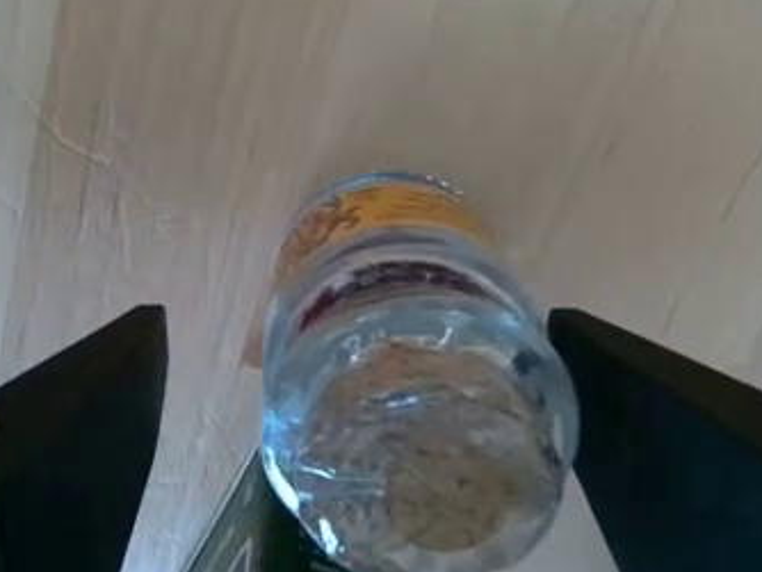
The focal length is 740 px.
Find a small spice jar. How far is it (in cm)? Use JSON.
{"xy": [414, 388], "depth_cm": 8.0}
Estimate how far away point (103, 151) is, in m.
0.131
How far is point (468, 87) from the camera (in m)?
0.125
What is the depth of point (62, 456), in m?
0.069
